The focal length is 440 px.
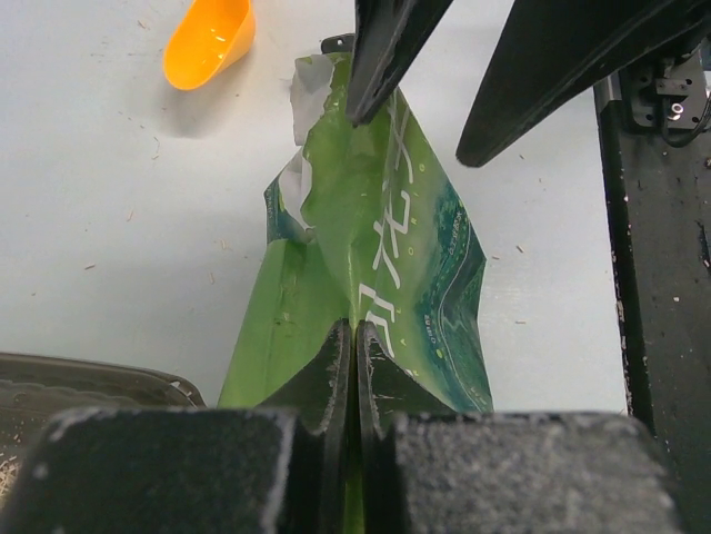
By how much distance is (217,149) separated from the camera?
38.9cm

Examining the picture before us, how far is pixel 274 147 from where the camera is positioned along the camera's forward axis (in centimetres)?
38.9

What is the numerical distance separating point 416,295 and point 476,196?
0.196 m

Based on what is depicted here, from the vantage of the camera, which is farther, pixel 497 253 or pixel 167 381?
pixel 497 253

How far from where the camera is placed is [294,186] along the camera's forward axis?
18.5 cm

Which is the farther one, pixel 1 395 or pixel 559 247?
pixel 559 247

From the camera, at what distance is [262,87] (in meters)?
0.407

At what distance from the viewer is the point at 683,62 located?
1.301ft

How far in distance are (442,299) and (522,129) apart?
10.5 cm

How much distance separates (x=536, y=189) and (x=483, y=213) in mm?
52

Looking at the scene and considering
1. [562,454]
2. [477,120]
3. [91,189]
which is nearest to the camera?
[562,454]

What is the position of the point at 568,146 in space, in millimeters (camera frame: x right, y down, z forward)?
(188, -112, 388)

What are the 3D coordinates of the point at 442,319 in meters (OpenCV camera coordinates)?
(0.044, 0.026, 0.231)

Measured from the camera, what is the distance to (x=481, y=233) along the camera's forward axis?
36.5 cm

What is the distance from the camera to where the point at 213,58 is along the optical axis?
401 mm

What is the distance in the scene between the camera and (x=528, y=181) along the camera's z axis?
14.89 inches

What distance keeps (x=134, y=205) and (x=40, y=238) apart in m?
0.083

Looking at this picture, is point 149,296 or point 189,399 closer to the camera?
point 189,399

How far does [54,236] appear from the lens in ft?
1.202

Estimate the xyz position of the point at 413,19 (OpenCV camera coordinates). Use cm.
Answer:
(1.5, -7.1, 12.2)

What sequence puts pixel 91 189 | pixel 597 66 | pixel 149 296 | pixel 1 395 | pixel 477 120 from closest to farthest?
pixel 597 66, pixel 477 120, pixel 1 395, pixel 149 296, pixel 91 189

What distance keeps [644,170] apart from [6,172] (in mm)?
567

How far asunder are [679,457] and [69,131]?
57.0 cm
